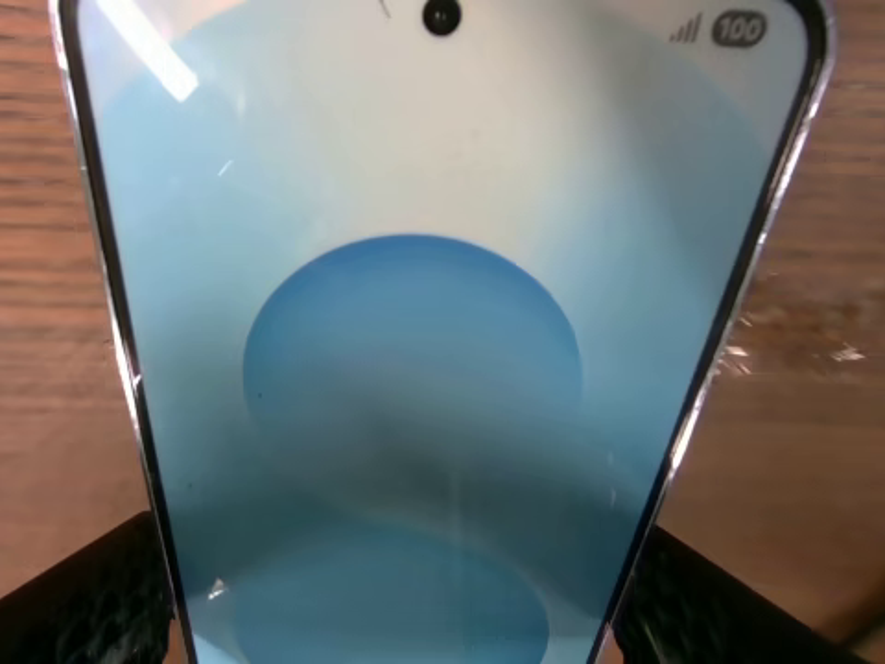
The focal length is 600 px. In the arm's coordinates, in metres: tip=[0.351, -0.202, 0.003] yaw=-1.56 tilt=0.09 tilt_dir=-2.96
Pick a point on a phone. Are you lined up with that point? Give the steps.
Phone: at (437, 194)
Spot straight below the gripper: (393, 545)
Offset right in the picture ≈ 0.005 m
Offset up in the picture ≈ 0.059 m
Picture right, in the arm's axes = (cos(yaw), sin(yaw)) = (cos(-1.56), sin(-1.56)) = (0.011, -1.000)
Picture up, in the arm's axes = (-sin(yaw), cos(yaw)) = (1.000, 0.011)
Move = offset right * picture right + offset up * picture up = 0.005 * (0.011, -1.000) + 0.059 * (1.000, 0.011) = (0.059, -0.004) m
Target = tip + move = (0.351, -0.202) + (0.059, -0.004) = (0.410, -0.206) m
Distance to move = sqrt(0.059^2 + (-0.004)^2) = 0.059 m
Lined up (within 0.02 m)? 0.059 >= 0.02, so no
